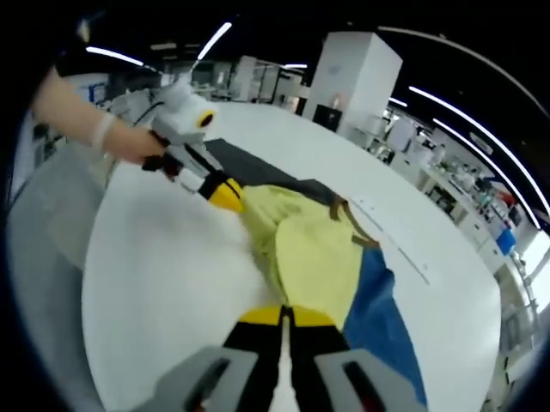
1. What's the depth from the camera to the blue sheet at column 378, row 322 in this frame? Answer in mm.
197
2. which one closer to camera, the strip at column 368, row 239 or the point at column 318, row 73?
strip at column 368, row 239
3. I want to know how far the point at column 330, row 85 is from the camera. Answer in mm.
2223
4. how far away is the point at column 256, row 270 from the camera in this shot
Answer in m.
0.226
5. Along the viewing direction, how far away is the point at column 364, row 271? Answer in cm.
26.2
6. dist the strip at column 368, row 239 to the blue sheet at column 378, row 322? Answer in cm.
17.3
